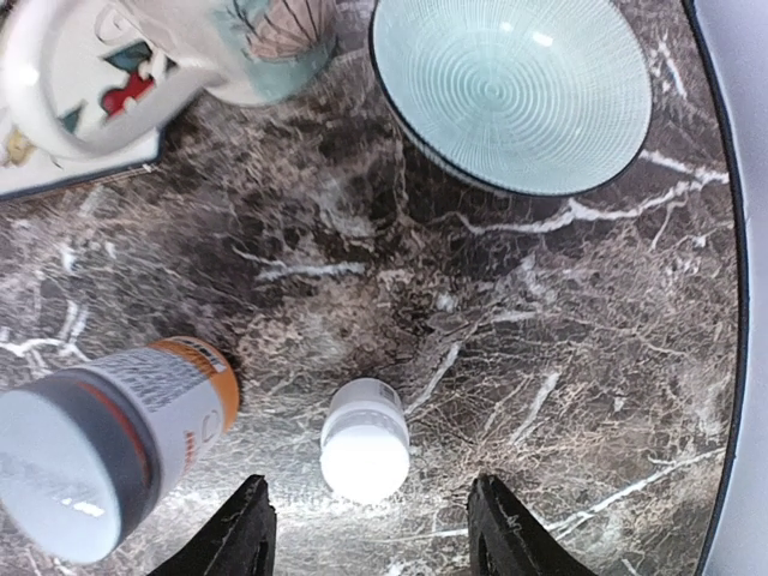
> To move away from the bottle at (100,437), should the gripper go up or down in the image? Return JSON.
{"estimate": "down"}
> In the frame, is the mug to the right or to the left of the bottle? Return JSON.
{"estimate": "right"}
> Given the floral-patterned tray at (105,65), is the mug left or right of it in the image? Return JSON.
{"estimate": "right"}
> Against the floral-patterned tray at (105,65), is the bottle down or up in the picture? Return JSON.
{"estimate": "down"}
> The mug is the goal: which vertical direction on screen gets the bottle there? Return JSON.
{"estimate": "up"}
